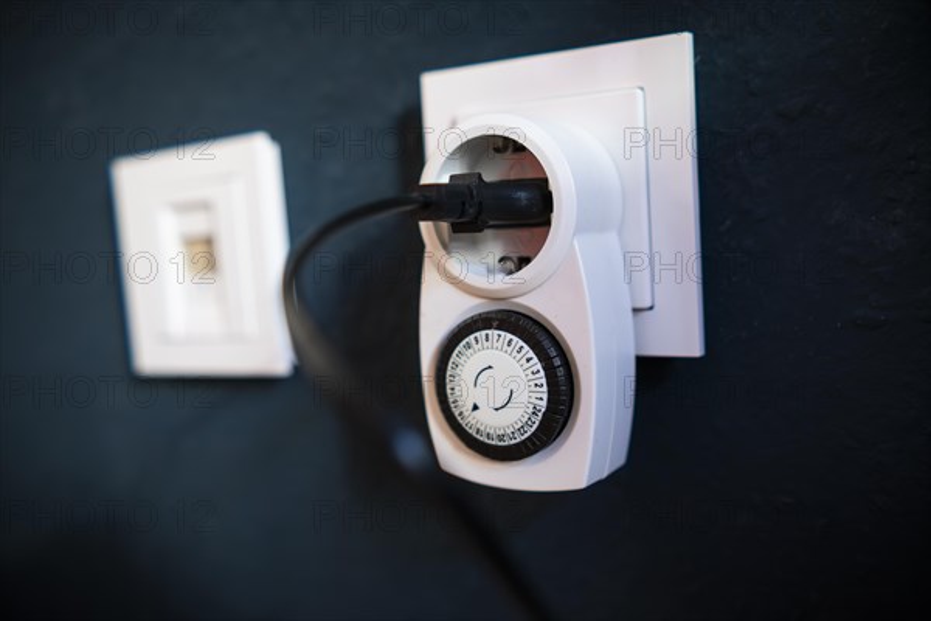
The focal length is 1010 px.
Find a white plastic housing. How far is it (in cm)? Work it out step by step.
Pixel: (539, 294)
Opposite edges: (523, 117), (557, 489)
Span in the image = sqrt((557 - 523)^2 + (489 - 117)^2) = 374 px
Real span ≈ 11.9 cm
Distance = focal length * real span / span in the image = 1010 * 11.9 / 374 = 32.1 cm
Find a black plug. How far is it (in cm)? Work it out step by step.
Pixel: (486, 202)
Opposite edges: (415, 211), (551, 202)
Span in the image = sqrt((551 - 415)^2 + (211 - 202)^2) = 136 px
Real span ≈ 4.3 cm
Distance = focal length * real span / span in the image = 1010 * 4.3 / 136 = 31.9 cm
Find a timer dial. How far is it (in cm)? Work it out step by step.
Pixel: (505, 385)
Opposite edges: (481, 312), (528, 455)
Span in the image = sqrt((528 - 481)^2 + (455 - 312)^2) = 151 px
Real span ≈ 4.8 cm
Distance = focal length * real span / span in the image = 1010 * 4.8 / 151 = 32.1 cm
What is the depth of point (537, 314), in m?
0.32
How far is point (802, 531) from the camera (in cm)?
34.1
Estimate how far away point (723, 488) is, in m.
0.35
